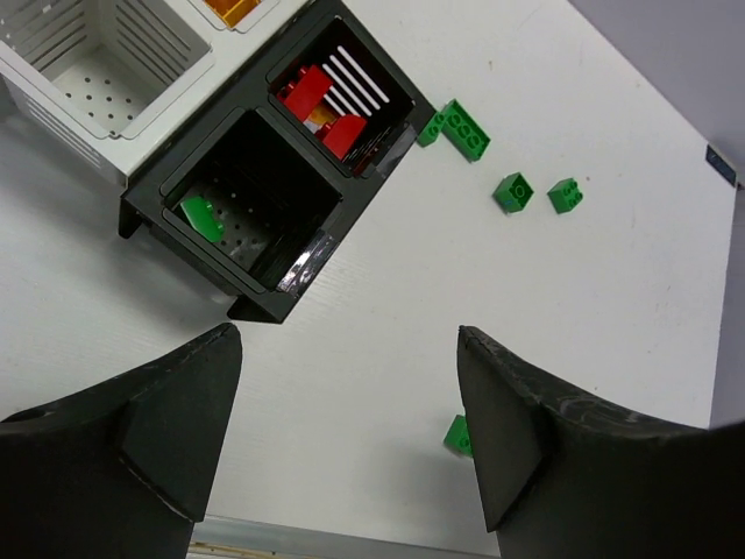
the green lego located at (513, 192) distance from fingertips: 42.1 cm
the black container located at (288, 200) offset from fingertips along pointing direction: 17.7 cm
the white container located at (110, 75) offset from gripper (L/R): left: 17.6 cm
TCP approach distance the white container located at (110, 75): 23.4 cm
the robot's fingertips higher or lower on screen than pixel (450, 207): lower
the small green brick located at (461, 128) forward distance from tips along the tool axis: 36.1 cm
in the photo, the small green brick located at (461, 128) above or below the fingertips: above
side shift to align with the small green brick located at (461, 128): right: 10.8 cm
